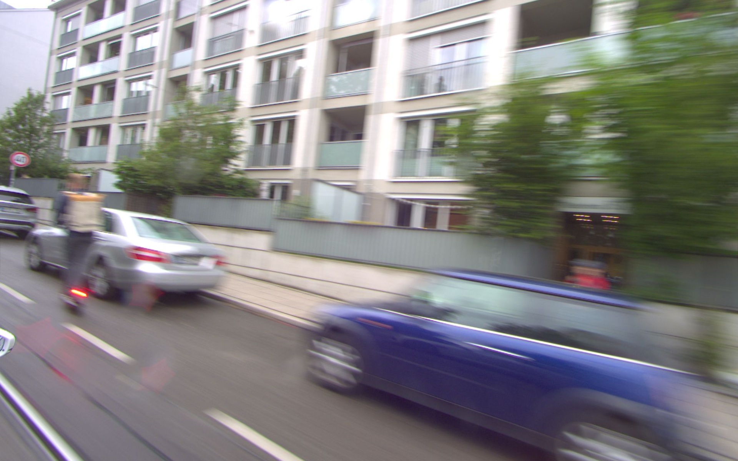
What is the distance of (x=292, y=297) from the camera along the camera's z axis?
8433 millimetres

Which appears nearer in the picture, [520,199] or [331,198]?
[520,199]

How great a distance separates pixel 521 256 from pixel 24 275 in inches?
369

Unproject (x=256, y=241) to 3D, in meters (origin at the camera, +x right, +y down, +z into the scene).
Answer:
(-3.19, 0.03, 10.62)

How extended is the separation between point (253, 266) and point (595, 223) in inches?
413

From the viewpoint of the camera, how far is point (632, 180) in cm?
672

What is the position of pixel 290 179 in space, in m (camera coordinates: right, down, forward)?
(-3.32, -2.42, 15.65)

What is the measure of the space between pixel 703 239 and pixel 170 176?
14564mm

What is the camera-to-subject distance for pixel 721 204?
603 cm

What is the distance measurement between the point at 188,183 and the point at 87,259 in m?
8.45

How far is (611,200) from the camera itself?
32.2 feet

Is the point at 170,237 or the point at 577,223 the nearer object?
the point at 170,237

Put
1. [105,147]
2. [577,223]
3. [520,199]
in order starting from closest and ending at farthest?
[520,199] < [577,223] < [105,147]

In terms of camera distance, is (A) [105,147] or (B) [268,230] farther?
(A) [105,147]

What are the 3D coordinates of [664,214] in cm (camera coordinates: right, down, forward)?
(530, -47, 684)

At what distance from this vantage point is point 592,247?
11908 millimetres

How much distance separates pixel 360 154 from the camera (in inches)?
570

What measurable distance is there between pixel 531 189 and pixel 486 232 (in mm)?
1101

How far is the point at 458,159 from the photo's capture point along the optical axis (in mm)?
7342

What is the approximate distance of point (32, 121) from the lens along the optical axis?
20048mm

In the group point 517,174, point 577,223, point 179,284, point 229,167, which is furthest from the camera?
point 229,167

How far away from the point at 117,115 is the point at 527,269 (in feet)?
85.7

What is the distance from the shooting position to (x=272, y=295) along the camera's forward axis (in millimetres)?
8334
